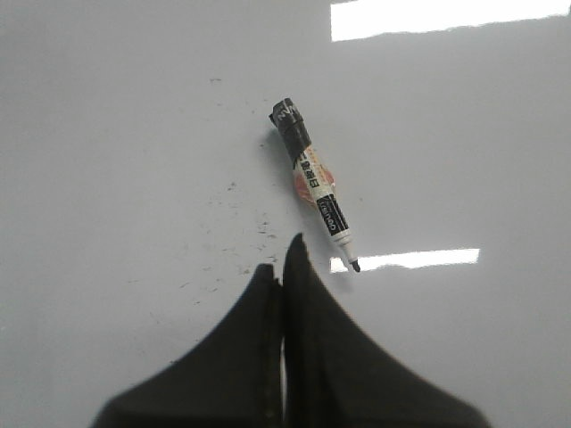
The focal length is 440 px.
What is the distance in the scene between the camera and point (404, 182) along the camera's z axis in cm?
34.3

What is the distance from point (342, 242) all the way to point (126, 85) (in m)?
0.22

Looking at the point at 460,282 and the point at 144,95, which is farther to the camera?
the point at 144,95

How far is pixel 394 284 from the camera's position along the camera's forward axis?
0.33 m

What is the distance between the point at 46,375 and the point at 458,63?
39.8 centimetres

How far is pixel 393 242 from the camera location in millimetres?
333

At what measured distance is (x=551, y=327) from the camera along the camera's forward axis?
316 mm

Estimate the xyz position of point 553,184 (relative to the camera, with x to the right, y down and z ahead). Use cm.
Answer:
(20.5, -0.8, 33.8)

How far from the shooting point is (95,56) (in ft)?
1.22

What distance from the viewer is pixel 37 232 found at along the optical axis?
1.121 ft

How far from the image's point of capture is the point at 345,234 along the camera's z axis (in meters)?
0.31

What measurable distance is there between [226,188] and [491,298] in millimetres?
214

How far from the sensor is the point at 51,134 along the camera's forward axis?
0.36m

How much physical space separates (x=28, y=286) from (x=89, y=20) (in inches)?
8.87

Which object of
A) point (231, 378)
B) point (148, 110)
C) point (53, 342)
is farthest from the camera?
point (148, 110)

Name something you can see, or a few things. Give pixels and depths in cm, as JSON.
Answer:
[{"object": "marker", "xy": [315, 183], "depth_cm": 31.7}]

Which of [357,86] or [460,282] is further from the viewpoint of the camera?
[357,86]

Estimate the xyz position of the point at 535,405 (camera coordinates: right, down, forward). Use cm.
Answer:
(17.3, 14.7, 30.6)
